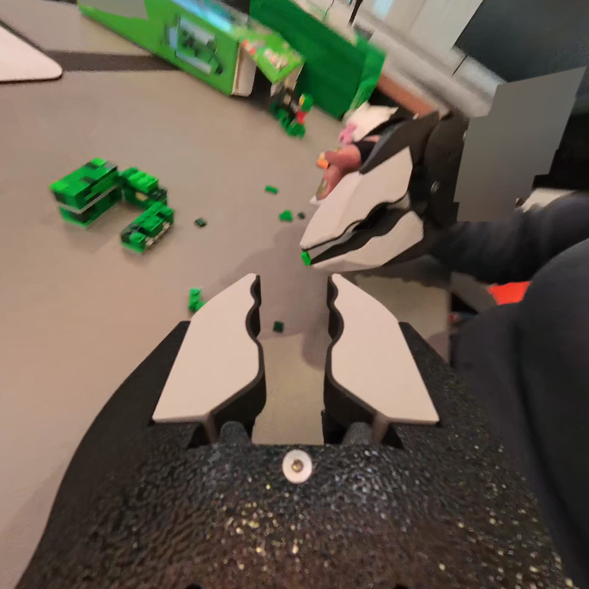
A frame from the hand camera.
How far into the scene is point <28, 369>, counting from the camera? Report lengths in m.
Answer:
0.136 metres
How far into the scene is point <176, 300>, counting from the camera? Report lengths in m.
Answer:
0.192 metres
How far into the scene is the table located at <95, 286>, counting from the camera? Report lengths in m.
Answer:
0.174 metres
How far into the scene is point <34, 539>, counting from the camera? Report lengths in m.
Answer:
0.106 metres
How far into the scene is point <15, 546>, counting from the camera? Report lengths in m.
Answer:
0.104 metres
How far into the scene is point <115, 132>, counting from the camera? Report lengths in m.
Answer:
0.272 metres
